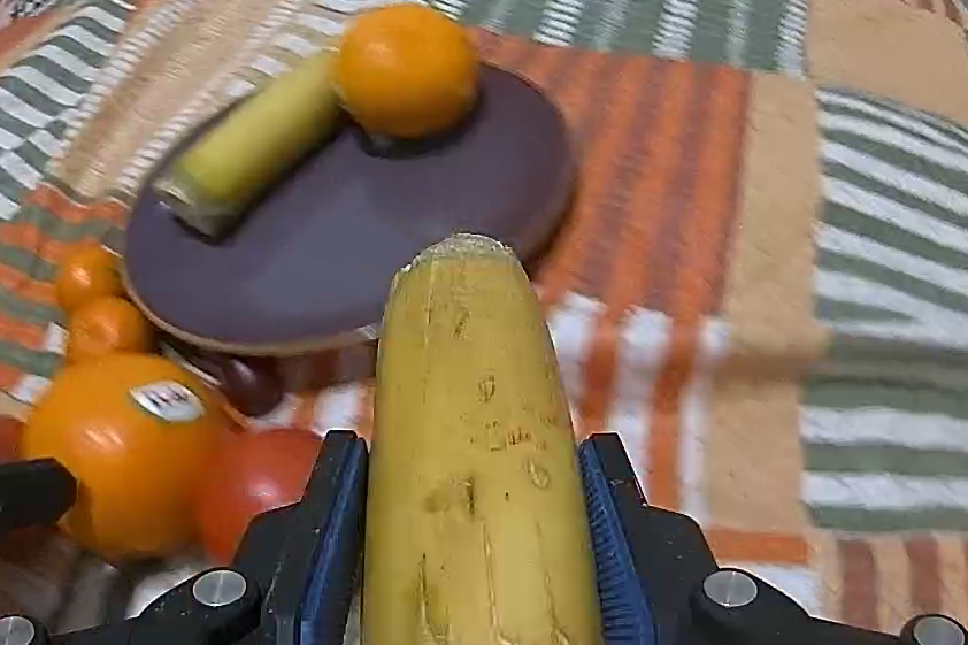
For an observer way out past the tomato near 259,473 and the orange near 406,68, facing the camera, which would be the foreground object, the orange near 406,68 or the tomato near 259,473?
the orange
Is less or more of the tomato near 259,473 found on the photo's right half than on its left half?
less
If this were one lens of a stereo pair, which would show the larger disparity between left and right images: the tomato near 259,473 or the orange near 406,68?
the tomato
